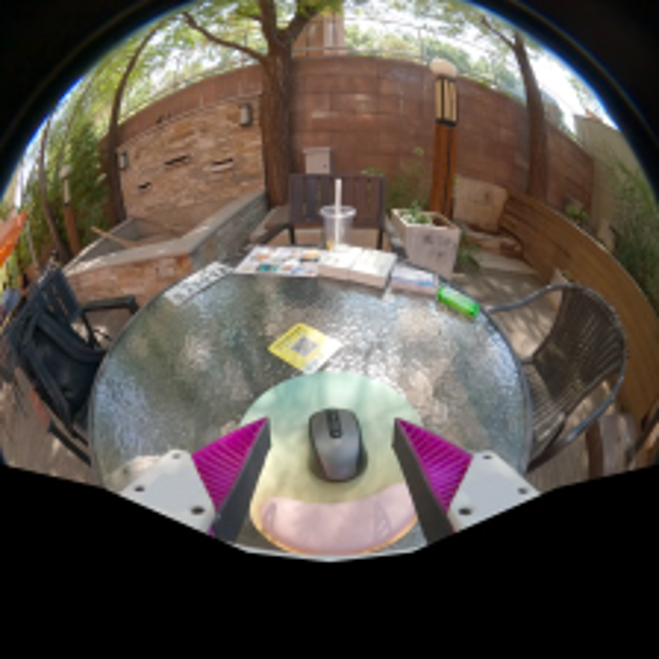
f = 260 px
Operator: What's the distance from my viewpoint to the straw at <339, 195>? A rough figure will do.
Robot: 59 centimetres.
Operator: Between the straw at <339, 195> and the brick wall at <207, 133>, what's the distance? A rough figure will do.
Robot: 323 centimetres.
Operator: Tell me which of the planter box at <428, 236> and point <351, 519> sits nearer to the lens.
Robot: Point <351, 519>.
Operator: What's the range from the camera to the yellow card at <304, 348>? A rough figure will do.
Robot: 40 centimetres.
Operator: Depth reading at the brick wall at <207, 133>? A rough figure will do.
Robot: 230 centimetres.
